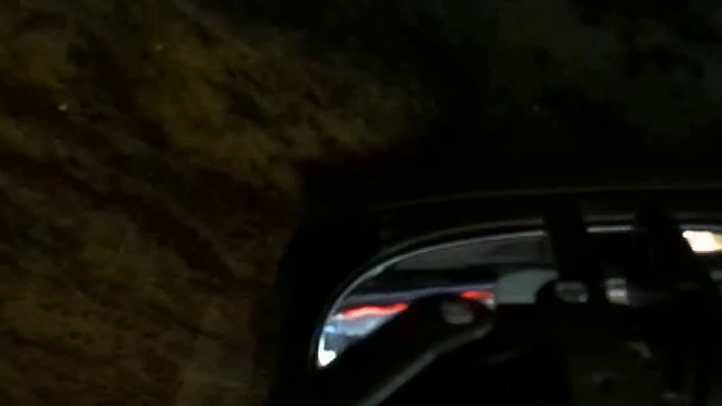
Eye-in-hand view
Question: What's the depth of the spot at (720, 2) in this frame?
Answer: 18cm

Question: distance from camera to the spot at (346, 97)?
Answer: 22cm

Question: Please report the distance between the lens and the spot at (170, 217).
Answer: 26cm

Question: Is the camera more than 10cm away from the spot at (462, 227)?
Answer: yes

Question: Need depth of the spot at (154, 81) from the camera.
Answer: 22cm

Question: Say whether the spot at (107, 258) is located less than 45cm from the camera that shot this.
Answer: yes

